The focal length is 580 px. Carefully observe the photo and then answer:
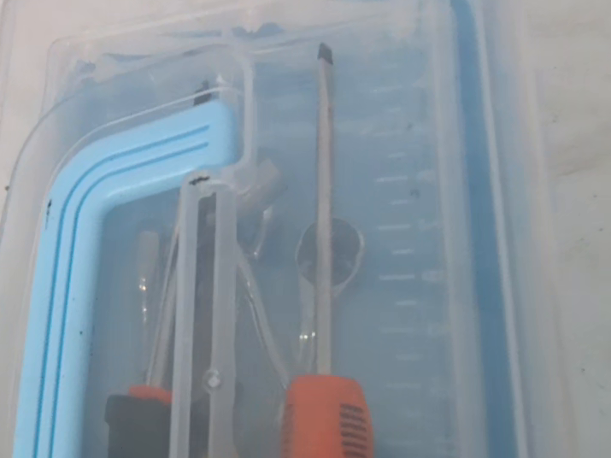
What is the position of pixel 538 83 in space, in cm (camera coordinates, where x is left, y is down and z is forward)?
(-8.8, -5.3, 27.6)

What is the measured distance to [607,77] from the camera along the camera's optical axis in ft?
0.901

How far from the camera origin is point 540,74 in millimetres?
277

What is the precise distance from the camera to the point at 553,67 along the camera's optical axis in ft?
0.914

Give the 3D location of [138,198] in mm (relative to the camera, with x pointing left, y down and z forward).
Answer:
(43, -8, 143)

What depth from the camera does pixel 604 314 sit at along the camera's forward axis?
0.798 feet

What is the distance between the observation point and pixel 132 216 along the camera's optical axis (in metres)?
0.142

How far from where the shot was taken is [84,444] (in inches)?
4.96

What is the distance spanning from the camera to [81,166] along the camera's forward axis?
14.5 centimetres

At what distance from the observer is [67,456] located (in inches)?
4.72

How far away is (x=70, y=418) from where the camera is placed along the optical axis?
0.123 m
